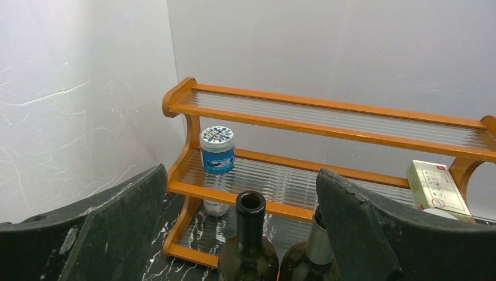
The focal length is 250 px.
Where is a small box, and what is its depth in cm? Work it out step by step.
Pixel: (433, 187)
Endpoints: (415, 203), (454, 183)
Size in pixels = √((454 - 415)² + (203 - 183)²) = 44 px
Physical size ≈ 6.9 cm
Distance from the camera = focal length × physical size / size in pixels = 250 × 6.9 / 44 = 39.2 cm
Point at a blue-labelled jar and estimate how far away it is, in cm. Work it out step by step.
Pixel: (217, 134)
Endpoints: (215, 126), (219, 173)
Size in pixels = √((219 - 215)² + (173 - 126)²) = 47 px
Physical size ≈ 8.8 cm
Distance from the camera = focal length × physical size / size in pixels = 250 × 8.8 / 47 = 46.8 cm
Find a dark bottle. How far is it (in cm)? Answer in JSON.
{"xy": [248, 260], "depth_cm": 27.3}
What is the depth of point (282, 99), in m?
0.423
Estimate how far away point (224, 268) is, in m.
0.284
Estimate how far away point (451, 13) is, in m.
0.443
